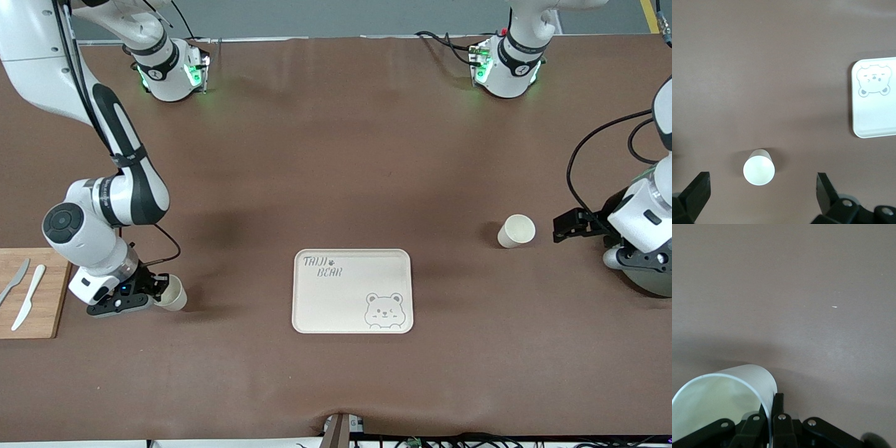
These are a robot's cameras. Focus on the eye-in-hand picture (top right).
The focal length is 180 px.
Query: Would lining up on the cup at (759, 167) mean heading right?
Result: no
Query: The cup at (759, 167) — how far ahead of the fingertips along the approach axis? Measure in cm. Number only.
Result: 27.3
